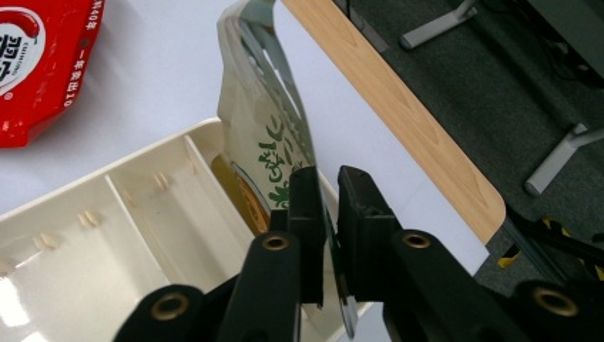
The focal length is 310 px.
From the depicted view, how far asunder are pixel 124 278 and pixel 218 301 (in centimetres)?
18.0

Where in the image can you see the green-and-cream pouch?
(267, 134)

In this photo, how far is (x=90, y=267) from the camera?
0.200 metres

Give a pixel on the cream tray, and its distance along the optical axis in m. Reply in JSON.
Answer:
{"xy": [107, 235], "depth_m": 0.208}

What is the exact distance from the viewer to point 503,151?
1.289 m

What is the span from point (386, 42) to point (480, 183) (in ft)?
3.711

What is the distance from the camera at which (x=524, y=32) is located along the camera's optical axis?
1.591 m

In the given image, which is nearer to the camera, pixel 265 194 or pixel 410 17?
pixel 265 194

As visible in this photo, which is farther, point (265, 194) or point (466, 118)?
point (466, 118)

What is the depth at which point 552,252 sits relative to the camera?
1.165m

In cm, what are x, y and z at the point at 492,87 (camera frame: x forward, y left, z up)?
(139.0, -86.1, 37.7)

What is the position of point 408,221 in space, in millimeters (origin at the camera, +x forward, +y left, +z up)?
(281, -97, -46)

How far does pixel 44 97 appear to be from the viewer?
0.684 ft

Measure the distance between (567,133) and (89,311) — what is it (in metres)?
1.859

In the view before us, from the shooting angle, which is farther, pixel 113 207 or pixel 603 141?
pixel 603 141

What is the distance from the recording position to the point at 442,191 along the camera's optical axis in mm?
324

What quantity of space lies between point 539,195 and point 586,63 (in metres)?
0.800

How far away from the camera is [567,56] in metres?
1.553

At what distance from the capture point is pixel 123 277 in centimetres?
20.4
